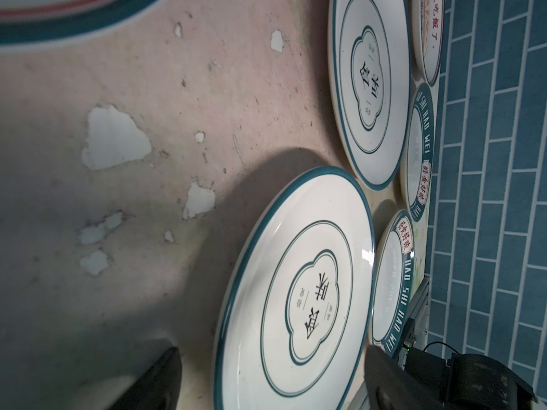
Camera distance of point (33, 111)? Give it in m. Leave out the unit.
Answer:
0.064
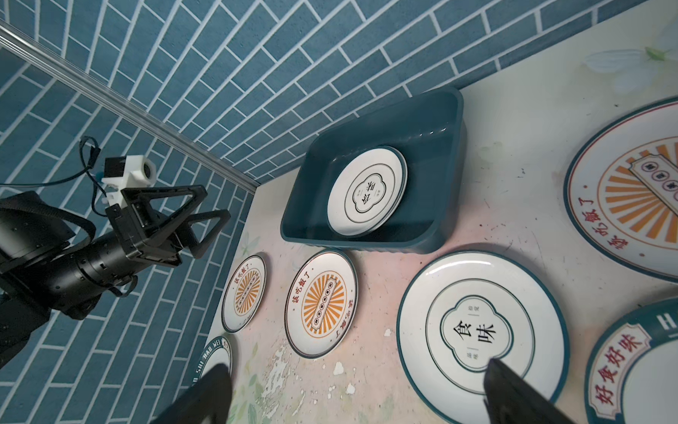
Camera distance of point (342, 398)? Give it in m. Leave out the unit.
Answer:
0.365
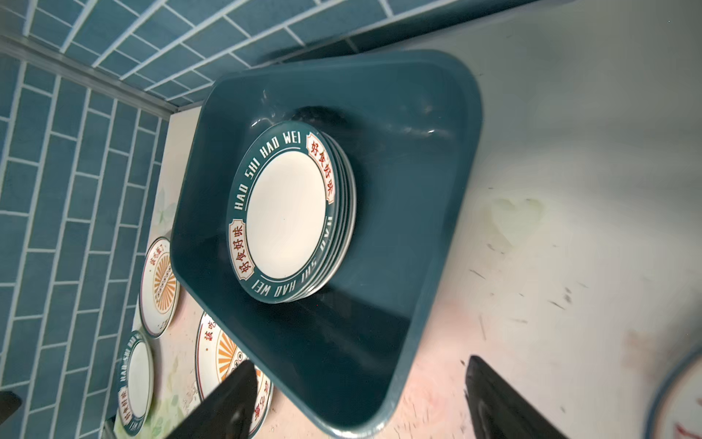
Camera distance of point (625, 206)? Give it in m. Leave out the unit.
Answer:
0.154
